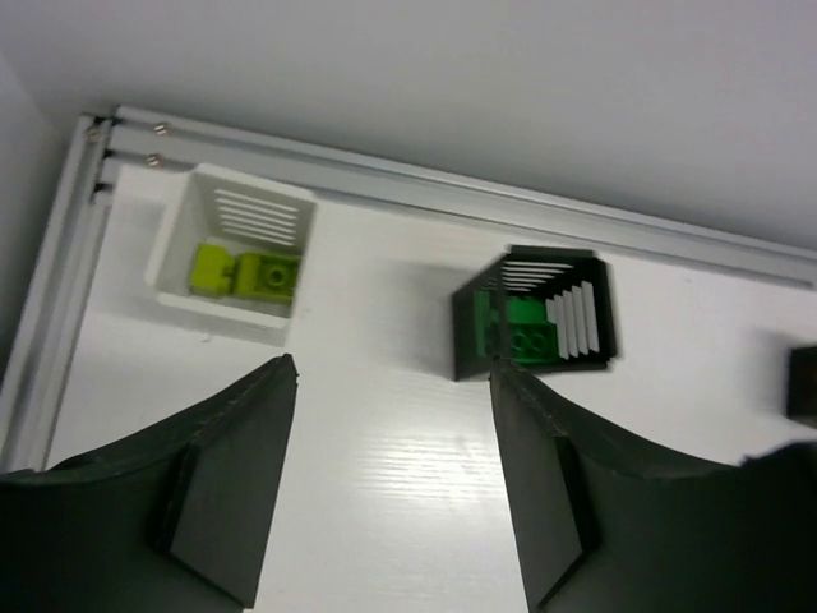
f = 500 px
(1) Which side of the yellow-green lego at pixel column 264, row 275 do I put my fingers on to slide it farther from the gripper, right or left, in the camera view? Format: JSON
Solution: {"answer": "right"}
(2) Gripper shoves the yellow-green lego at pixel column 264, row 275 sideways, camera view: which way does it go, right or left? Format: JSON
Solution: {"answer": "left"}
